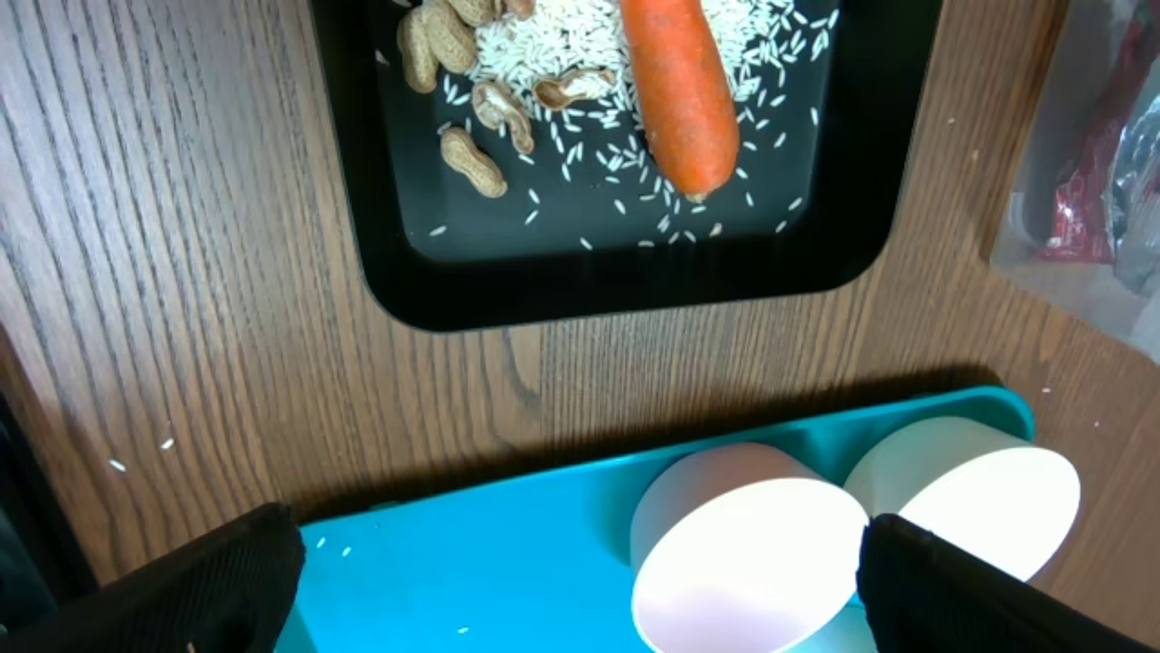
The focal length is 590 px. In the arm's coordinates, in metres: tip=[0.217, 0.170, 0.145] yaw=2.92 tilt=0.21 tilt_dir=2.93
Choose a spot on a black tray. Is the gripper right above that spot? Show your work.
Black tray: at (510, 272)
Going straight down, the gripper lands at: (498, 247)
Error right in the image ≈ 0.003 m
Error up in the image ≈ -0.010 m
Image right, in the arm's axes = (cos(yaw), sin(yaw)) = (cos(2.92), sin(2.92)) = (-0.976, 0.220)
Image up, in the arm's axes = (-sin(yaw), cos(yaw)) = (-0.220, -0.976)
Move = error right × image right + error up × image up = 0.003 × (-0.976, 0.220) + (-0.010) × (-0.220, -0.976) = (-0.001, 0.010) m
Goal = tip + move = (0.217, 0.170) + (-0.001, 0.010) = (0.216, 0.180) m
Length of the move = √((-0.001)² + 0.010²) = 0.010 m
Lined up (within 0.02 m)? 0.010 < 0.02, so yes
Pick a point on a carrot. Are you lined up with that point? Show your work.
Carrot: at (682, 84)
Going straight down, the gripper lands at: (498, 247)
Error right in the image ≈ 0.058 m
Error up in the image ≈ 0.060 m
Image right, in the arm's axes = (cos(yaw), sin(yaw)) = (cos(2.92), sin(2.92)) = (-0.976, 0.220)
Image up, in the arm's axes = (-sin(yaw), cos(yaw)) = (-0.220, -0.976)
Move = error right × image right + error up × image up = 0.058 × (-0.976, 0.220) + 0.060 × (-0.220, -0.976) = (-0.070, -0.046) m
Goal = tip + move = (0.217, 0.170) + (-0.070, -0.046) = (0.147, 0.124) m
Length of the move = √((-0.070)² + (-0.046)²) = 0.084 m
Lined up (within 0.02 m)? 0.084 ≥ 0.02, so no
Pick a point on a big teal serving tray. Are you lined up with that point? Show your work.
Big teal serving tray: at (481, 568)
Going straight down, the gripper lands at: (498, 247)
Error right in the image ≈ -0.018 m
Error up in the image ≈ -0.171 m
Image right, in the arm's axes = (cos(yaw), sin(yaw)) = (cos(2.92), sin(2.92)) = (-0.976, 0.220)
Image up, in the arm's axes = (-sin(yaw), cos(yaw)) = (-0.220, -0.976)
Move = error right × image right + error up × image up = -0.018 × (-0.976, 0.220) + (-0.171) × (-0.220, -0.976) = (0.055, 0.163) m
Goal = tip + move = (0.217, 0.170) + (0.055, 0.163) = (0.272, 0.333) m
Length of the move = √(0.055² + 0.163²) = 0.172 m
Lined up (within 0.02 m)? 0.172 ≥ 0.02, so no
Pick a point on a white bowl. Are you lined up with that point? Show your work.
White bowl: at (985, 488)
Going straight down, the gripper lands at: (498, 247)
Error right in the image ≈ 0.223 m
Error up in the image ≈ -0.120 m
Image right, in the arm's axes = (cos(yaw), sin(yaw)) = (cos(2.92), sin(2.92)) = (-0.976, 0.220)
Image up, in the arm's axes = (-sin(yaw), cos(yaw)) = (-0.220, -0.976)
Move = error right × image right + error up × image up = 0.223 × (-0.976, 0.220) + (-0.120) × (-0.220, -0.976) = (-0.191, 0.166) m
Goal = tip + move = (0.217, 0.170) + (-0.191, 0.166) = (0.026, 0.336) m
Length of the move = √((-0.191)² + 0.166²) = 0.253 m
Lined up (within 0.02 m)? 0.253 ≥ 0.02, so no
